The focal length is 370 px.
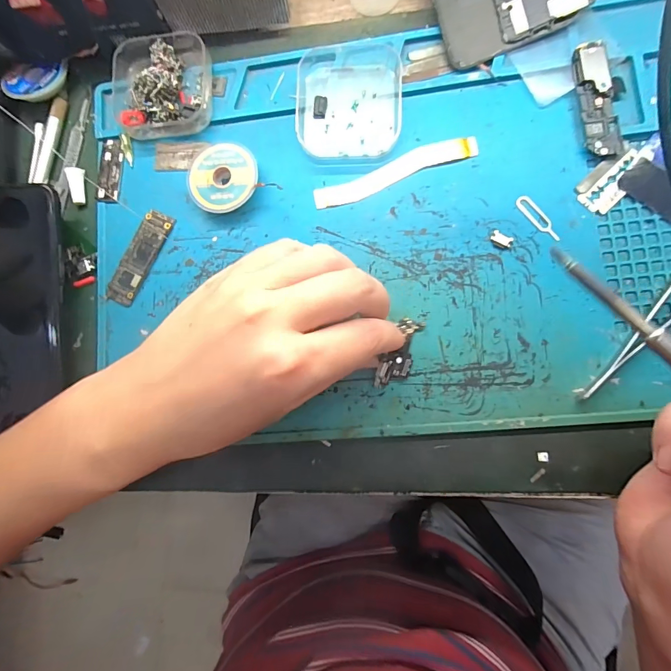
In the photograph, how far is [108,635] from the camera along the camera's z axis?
3.255 ft

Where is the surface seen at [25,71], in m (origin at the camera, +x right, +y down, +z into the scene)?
(-0.212, -0.181, 0.244)

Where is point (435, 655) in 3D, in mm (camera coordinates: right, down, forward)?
(72, 230, 280)

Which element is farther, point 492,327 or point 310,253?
point 492,327

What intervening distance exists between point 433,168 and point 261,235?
0.115 metres

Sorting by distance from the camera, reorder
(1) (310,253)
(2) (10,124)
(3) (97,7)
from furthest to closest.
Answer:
(2) (10,124), (3) (97,7), (1) (310,253)

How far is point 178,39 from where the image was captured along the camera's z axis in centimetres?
23.9

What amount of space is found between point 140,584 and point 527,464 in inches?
46.21

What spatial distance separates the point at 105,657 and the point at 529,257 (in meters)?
1.367

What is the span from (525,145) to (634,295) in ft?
0.349

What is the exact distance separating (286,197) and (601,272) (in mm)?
190

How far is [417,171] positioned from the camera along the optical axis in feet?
0.757

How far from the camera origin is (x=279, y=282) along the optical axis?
6.51 inches

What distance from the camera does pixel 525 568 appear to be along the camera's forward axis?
0.412 meters

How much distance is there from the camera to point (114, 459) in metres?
0.162

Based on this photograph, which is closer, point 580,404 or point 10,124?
point 580,404

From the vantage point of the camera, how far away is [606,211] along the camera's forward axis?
0.714 feet

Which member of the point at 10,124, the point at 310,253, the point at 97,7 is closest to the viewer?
the point at 310,253

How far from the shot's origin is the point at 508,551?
16.89 inches

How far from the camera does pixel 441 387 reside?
219 mm

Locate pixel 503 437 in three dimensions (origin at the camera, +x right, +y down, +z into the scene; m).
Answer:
(0.095, 0.057, 0.217)

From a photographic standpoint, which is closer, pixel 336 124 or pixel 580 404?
pixel 580 404

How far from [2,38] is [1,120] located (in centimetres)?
4.8
